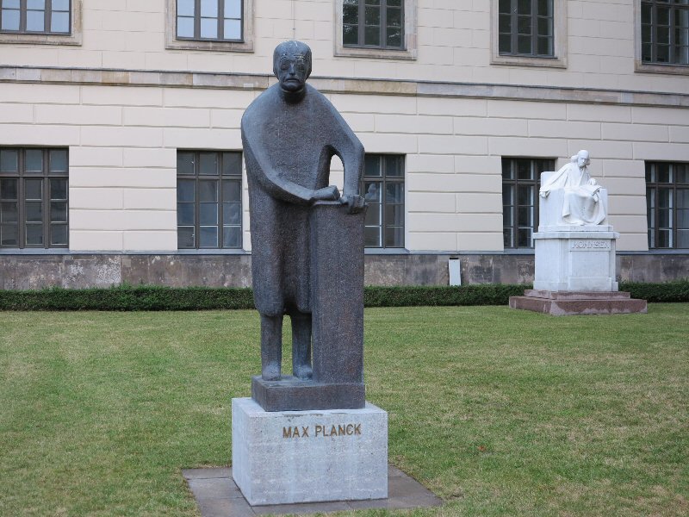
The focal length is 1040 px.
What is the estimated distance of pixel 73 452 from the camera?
8.63m

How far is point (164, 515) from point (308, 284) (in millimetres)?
1854

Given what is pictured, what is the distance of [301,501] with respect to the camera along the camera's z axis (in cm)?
707

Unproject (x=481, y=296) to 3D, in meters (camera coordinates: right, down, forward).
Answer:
(3.21, 0.90, 24.53)

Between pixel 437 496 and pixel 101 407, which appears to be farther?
pixel 101 407

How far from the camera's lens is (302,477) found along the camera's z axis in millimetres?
7070

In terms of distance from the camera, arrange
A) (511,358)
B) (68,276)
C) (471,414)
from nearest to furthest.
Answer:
1. (471,414)
2. (511,358)
3. (68,276)

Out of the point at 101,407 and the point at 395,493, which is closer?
the point at 395,493

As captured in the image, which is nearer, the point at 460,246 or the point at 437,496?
the point at 437,496

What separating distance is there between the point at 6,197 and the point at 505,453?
760 inches

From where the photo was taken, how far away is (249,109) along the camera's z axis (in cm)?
740

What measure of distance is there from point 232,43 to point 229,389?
15.7 metres

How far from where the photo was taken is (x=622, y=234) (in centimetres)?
2856

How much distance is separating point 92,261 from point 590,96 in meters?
13.8

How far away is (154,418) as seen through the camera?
10.1m

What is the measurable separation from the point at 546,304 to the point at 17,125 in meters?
13.1

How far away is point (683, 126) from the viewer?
29.1 metres

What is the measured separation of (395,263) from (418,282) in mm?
792

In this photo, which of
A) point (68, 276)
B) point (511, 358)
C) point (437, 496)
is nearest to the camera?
point (437, 496)

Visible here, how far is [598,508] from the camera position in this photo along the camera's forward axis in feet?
23.3

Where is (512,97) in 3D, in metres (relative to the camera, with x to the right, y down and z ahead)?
(4.44, -4.26, 27.62)

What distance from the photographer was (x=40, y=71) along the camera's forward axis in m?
24.9

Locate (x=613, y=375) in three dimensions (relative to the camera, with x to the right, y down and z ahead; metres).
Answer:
(3.27, 1.42, 12.64)
